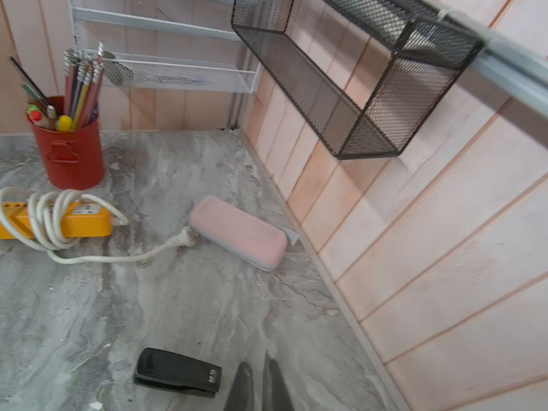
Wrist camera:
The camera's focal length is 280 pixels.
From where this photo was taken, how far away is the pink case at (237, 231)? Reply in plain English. Approximately 484 millimeters.
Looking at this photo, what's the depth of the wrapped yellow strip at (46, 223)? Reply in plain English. I'd estimate 357 millimeters.
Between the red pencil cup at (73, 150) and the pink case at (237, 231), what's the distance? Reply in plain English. Best guess: 280 millimeters.
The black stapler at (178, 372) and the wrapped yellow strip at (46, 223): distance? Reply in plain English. Best guess: 250 millimeters.
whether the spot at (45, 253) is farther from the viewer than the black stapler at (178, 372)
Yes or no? yes
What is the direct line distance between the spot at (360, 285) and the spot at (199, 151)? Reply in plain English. approx 433 millimeters
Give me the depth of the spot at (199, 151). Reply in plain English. It's about 648 millimeters away.
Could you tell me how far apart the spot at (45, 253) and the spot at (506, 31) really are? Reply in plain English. Around 626 millimeters.
